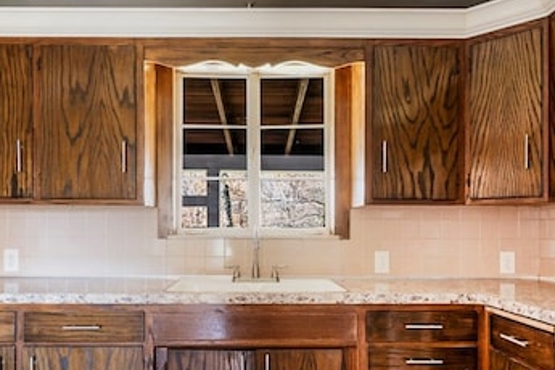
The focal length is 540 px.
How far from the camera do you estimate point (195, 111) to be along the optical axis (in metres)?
2.96

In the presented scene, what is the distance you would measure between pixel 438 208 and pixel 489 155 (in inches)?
18.3

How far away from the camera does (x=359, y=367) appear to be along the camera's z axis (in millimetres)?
2202

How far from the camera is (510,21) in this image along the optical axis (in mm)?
2561

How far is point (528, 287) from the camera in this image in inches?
98.9

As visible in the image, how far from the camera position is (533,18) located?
8.22 feet

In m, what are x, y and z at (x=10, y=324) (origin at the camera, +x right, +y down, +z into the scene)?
(-1.12, 0.58, 2.16)

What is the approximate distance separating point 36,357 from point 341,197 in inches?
66.6

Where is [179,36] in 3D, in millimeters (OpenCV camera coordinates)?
(-467, -693, 2630)

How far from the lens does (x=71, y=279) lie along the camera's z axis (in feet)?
9.03

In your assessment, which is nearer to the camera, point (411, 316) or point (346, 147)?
point (411, 316)

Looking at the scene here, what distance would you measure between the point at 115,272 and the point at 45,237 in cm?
42

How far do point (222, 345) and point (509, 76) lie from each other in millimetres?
1753

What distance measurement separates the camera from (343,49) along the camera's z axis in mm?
2668

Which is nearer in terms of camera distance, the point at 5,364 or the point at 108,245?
the point at 5,364

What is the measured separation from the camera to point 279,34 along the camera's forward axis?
8.66 ft

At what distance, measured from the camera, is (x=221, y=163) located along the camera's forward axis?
2.94 metres

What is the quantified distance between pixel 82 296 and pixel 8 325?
339 mm

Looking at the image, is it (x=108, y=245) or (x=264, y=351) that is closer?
(x=264, y=351)

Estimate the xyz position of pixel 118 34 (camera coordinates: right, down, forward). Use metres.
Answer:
(-0.75, -0.70, 2.61)

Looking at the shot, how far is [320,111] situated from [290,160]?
1.00ft
